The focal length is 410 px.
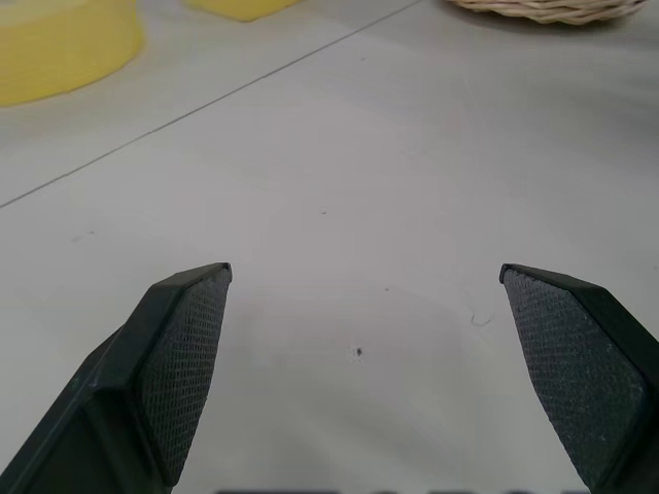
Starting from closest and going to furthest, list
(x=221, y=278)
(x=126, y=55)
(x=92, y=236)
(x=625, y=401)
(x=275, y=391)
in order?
(x=625, y=401) < (x=221, y=278) < (x=275, y=391) < (x=92, y=236) < (x=126, y=55)

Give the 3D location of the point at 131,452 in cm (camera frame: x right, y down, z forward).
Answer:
(-3.0, 3.1, 6.1)

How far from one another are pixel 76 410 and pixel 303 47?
1.155 feet

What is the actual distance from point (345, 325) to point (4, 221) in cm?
19.5

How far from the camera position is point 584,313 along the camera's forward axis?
7.1 centimetres

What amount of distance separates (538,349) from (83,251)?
0.196 meters

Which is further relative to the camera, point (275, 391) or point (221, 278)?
point (275, 391)

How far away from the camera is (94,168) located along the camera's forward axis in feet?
0.808

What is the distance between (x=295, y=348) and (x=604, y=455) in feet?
0.331

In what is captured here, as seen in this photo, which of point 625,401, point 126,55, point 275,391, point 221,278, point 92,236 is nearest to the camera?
point 625,401

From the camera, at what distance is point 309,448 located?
121 mm

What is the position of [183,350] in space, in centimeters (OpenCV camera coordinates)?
(-2.7, 1.9, 7.4)

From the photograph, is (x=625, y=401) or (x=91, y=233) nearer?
(x=625, y=401)

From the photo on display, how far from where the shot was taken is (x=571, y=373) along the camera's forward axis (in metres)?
0.074

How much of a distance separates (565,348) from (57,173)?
10.87 inches

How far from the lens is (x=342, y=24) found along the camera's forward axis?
384 mm

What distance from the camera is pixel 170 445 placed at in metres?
0.068

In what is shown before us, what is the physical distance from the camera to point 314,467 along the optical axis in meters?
0.118

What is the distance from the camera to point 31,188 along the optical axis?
9.21 inches

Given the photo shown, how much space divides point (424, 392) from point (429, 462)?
22 mm

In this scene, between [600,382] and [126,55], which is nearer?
[600,382]

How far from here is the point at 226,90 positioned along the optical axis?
0.997 feet

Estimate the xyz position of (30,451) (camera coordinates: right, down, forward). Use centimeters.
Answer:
(-4.0, 2.7, 5.3)
